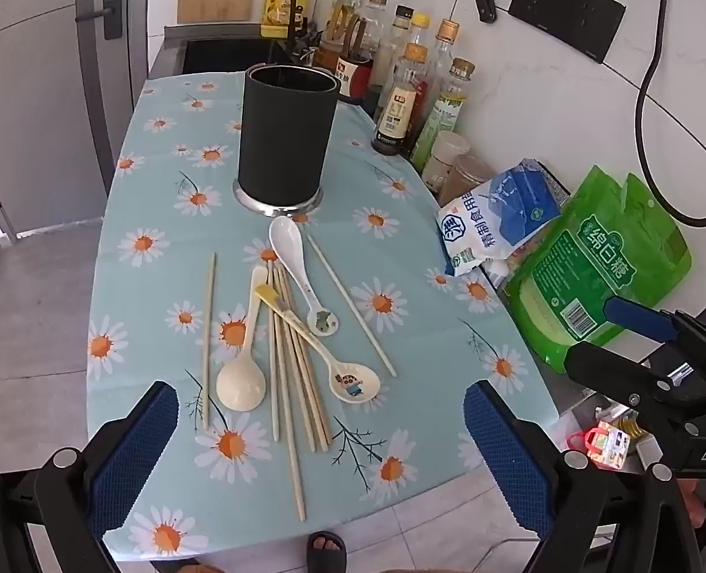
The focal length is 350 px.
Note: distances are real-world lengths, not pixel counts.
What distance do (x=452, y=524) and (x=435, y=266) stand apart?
42.57 inches

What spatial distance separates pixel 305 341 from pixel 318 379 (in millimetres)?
41

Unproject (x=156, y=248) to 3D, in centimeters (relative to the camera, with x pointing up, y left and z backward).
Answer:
(4.3, 22.1, -35.4)

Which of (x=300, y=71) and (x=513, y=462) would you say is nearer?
(x=513, y=462)

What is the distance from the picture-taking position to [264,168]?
385 mm

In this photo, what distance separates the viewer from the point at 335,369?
0.316 metres

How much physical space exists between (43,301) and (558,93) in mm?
1795

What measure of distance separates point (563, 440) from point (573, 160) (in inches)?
58.17

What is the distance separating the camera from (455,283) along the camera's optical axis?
1.417 feet

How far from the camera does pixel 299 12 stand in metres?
0.936

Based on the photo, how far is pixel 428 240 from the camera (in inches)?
18.43

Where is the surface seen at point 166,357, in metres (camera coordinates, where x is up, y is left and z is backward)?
(-0.065, 0.168, -0.285)

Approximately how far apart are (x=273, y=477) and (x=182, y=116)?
1.983 feet

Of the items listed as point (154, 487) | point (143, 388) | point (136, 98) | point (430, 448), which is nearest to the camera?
point (154, 487)

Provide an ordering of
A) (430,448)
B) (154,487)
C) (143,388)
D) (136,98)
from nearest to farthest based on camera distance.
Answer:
(154,487)
(143,388)
(430,448)
(136,98)

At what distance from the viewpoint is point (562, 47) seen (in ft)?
1.039

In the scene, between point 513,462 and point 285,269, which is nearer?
point 513,462

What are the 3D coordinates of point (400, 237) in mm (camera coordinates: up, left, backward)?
(64, -63, -458)

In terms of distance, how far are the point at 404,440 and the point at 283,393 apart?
116mm

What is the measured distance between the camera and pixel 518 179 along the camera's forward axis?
41.0 centimetres

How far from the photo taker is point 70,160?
1.088m

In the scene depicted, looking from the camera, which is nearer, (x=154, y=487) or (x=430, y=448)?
(x=154, y=487)

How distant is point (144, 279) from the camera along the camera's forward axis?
32.7 cm
